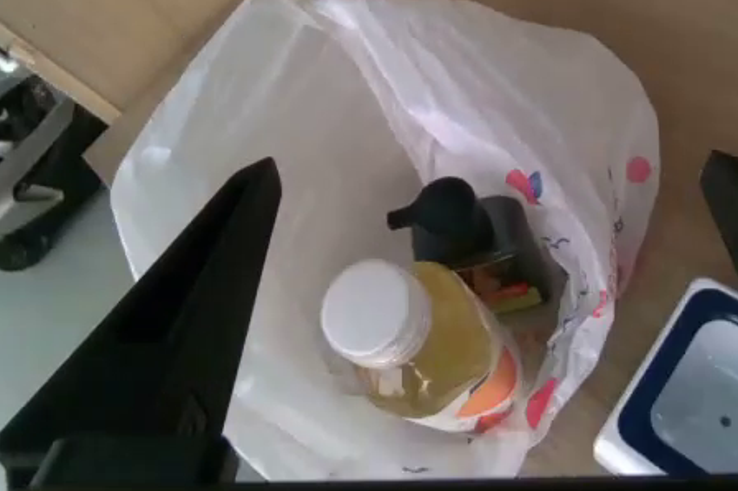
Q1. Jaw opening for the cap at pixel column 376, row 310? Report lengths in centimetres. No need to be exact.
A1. 4 centimetres

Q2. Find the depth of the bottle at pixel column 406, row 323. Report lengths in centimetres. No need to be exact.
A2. 20 centimetres

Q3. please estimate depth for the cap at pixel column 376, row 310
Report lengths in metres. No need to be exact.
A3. 0.20 metres

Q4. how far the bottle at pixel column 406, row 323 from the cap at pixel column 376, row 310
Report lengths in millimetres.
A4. 13 millimetres

